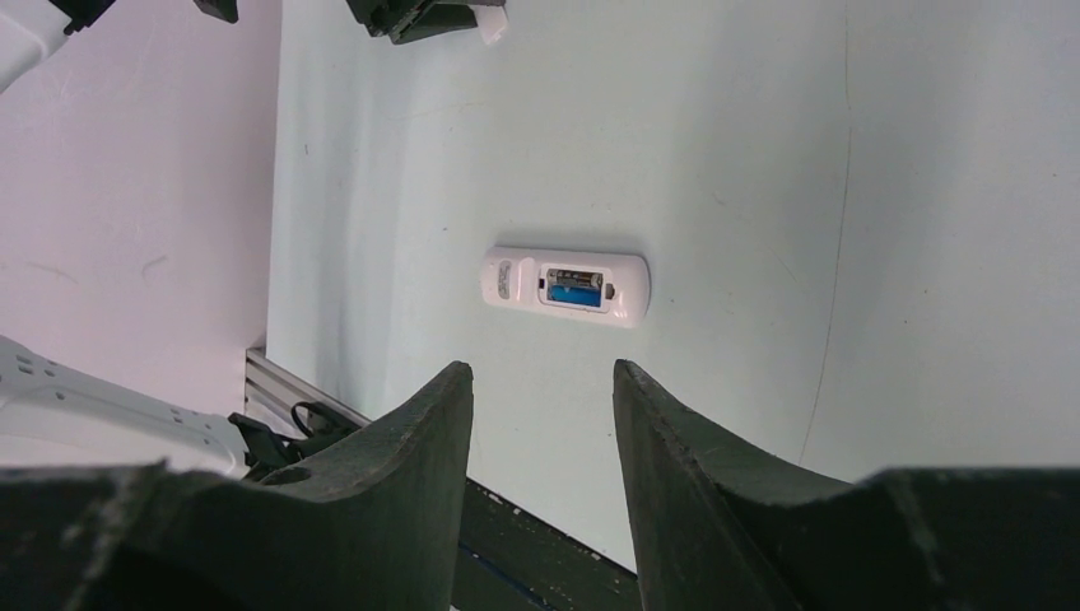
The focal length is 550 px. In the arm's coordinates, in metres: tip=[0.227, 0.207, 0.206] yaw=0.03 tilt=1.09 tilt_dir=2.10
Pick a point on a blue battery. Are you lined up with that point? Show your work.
Blue battery: pixel (576, 292)
Where the gripper would land if lowered vertically: (790, 342)
Error right in the image ≈ -0.124 m
Error up in the image ≈ 0.030 m
Image right, in the arm's axes = (cos(yaw), sin(yaw)) = (cos(0.03), sin(0.03)) = (1.000, 0.030)
Image up, in the arm's axes = (-sin(yaw), cos(yaw)) = (-0.030, 1.000)
Move = error right × image right + error up × image up = -0.124 × (1.000, 0.030) + 0.030 × (-0.030, 1.000) = (-0.125, 0.026) m
Target = tip + move = (0.227, 0.207) + (-0.125, 0.026) = (0.102, 0.233) m
Distance to move = √((-0.125)² + 0.026²) = 0.128 m
Lined up (within 0.02 m)? 0.128 ≥ 0.02, so no
